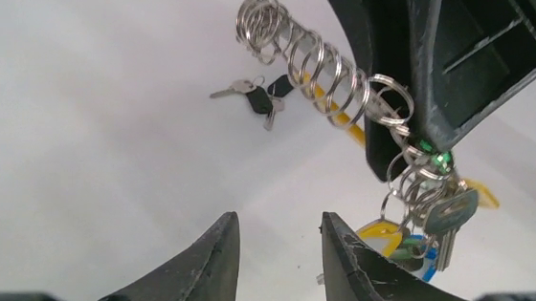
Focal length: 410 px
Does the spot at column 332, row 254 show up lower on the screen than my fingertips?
Yes.
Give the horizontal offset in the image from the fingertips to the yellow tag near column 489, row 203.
The side-to-side move that centers the gripper on the yellow tag near column 489, row 203 is 207 millimetres right.
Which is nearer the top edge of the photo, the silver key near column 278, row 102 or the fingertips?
The silver key near column 278, row 102 is nearer the top of the photo than the fingertips.
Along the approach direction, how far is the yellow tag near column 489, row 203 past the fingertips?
Along where the gripper points, the separation between its tips and the yellow tag near column 489, row 203 is 158 millimetres.
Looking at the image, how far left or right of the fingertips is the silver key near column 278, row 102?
Compared with the fingertips, the silver key near column 278, row 102 sits off to the side by 5 millimetres left.
